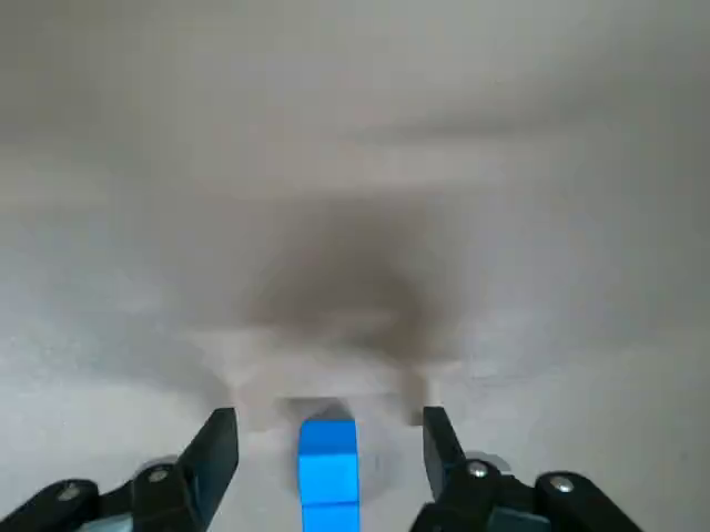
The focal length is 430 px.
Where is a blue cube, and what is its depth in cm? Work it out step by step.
Location: (327, 463)
Endpoints: (297, 474), (358, 474)
Size in the image = 358 - 297 = 61 px
Physical size: about 2.0 cm
Distance = focal length * physical size / size in the image = 430 * 2.0 / 61 = 14.1 cm
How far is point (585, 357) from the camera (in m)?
0.155
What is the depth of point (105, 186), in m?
0.137
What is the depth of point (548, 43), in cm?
13.1
